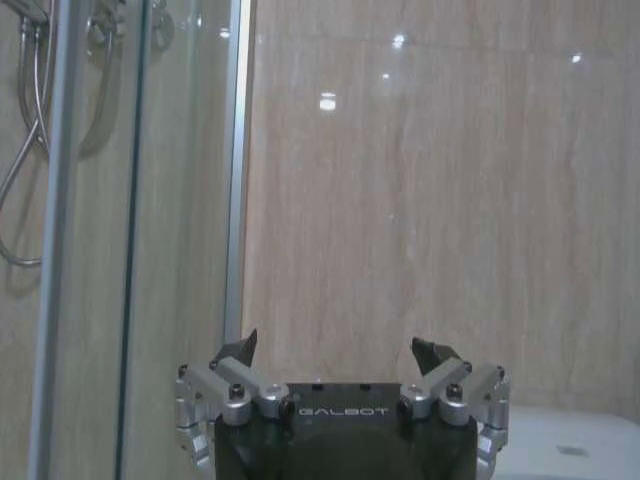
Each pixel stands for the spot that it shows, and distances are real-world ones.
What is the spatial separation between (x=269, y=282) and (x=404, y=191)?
1.150 feet

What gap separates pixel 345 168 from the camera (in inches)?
30.17

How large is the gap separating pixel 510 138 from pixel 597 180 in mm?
211

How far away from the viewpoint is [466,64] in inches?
30.84

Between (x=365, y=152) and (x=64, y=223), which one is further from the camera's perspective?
(x=365, y=152)

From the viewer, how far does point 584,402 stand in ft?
2.314

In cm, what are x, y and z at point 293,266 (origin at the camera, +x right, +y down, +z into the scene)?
(-6.7, 3.7, 74.5)

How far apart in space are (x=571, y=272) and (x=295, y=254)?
0.630 m

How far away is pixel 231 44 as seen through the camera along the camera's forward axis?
75.9 cm

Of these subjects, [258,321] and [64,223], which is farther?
[258,321]

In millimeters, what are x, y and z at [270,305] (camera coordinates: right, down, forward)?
(-118, 102, 737)

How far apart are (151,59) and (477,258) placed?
69.2cm

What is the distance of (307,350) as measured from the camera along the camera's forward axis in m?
0.727

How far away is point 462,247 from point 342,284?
28.5 centimetres

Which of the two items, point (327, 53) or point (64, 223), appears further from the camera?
point (327, 53)

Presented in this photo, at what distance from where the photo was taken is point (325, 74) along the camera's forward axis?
785 mm

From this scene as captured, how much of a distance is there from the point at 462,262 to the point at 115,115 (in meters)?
0.687

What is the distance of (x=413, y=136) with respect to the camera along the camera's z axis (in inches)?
30.38

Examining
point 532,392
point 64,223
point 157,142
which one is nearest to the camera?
point 64,223

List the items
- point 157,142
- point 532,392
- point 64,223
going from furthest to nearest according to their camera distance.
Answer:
point 532,392 > point 157,142 > point 64,223

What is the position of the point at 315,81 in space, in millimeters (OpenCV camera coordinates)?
(-17, -296, 784)

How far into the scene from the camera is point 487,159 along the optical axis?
76.4 centimetres

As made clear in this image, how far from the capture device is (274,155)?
30.27 inches
